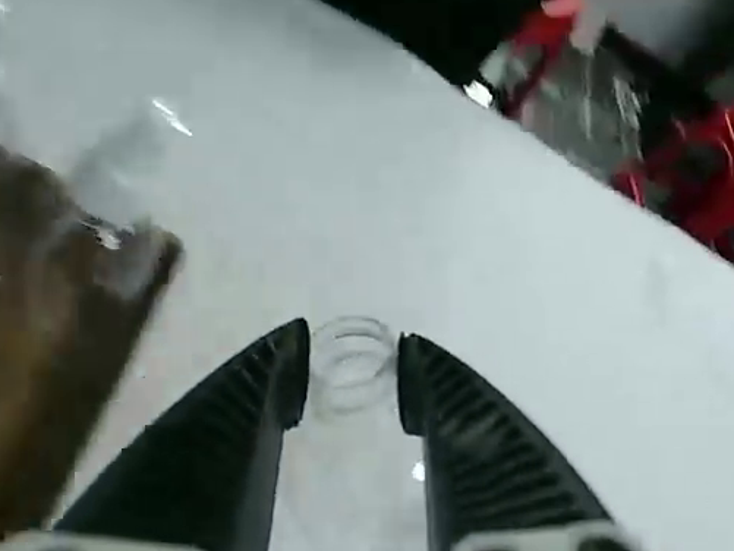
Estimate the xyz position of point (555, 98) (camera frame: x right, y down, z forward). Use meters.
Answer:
(0.545, -0.509, 1.877)

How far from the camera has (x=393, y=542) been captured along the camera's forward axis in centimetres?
30.9

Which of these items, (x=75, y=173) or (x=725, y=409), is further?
(x=725, y=409)

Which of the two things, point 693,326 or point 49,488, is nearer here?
point 49,488

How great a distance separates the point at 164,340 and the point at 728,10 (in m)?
2.080

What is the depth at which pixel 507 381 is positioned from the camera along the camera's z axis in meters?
0.371

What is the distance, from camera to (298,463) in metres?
0.308

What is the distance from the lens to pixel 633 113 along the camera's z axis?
2023 mm

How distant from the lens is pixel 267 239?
35.2 centimetres

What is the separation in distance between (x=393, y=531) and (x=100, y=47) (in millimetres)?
293

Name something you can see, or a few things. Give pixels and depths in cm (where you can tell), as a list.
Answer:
- clear bottle (349, 368)
- box (13, 334): 28.3 cm

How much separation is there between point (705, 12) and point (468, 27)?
169.2 cm

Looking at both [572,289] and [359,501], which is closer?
[359,501]

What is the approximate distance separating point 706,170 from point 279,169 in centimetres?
148.2

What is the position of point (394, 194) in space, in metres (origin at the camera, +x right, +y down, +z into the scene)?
(0.017, -0.050, 0.401)

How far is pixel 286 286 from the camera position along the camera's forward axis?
344 mm

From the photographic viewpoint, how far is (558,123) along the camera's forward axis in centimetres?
182.6

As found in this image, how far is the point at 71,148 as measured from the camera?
331 mm
